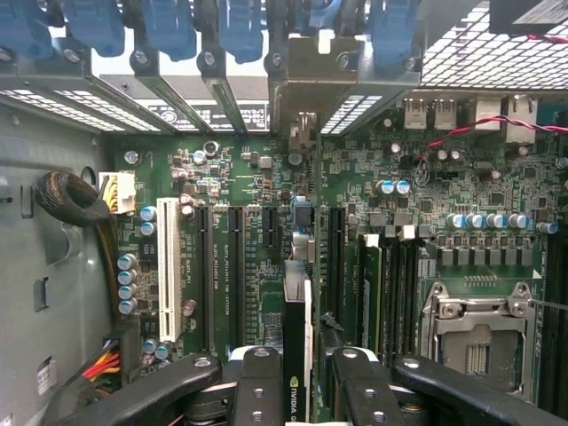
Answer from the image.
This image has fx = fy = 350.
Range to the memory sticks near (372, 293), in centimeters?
About 20.9 centimeters from the camera.
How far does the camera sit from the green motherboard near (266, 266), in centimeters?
About 22.0 centimeters.
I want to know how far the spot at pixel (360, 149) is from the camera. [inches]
It's 8.5 inches away.
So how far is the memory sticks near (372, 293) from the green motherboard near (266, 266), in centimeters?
Somewhere around 6.6 centimeters.
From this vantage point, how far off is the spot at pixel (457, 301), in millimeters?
Looks like 222 millimeters.
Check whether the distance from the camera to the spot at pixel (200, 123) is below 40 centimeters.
Yes
